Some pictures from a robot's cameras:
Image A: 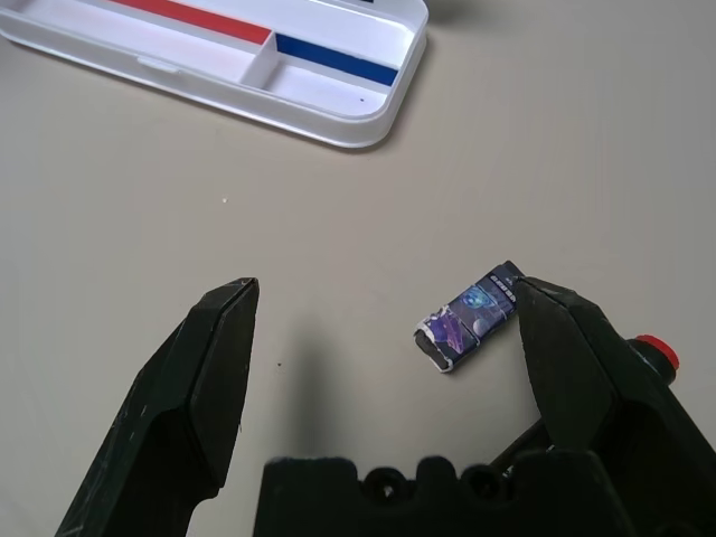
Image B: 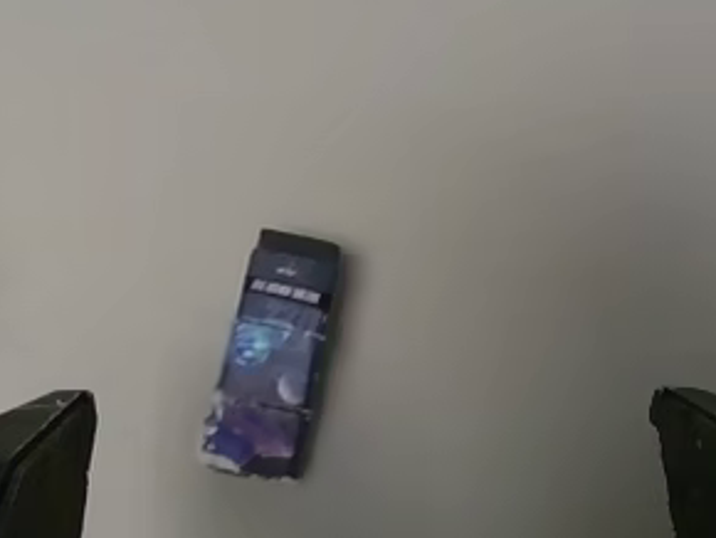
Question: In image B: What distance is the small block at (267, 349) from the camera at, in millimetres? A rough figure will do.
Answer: I'd estimate 166 millimetres.

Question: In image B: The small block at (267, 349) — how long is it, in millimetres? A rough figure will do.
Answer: 42 millimetres, roughly.

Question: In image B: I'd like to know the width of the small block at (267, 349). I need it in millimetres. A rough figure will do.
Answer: About 18 millimetres.

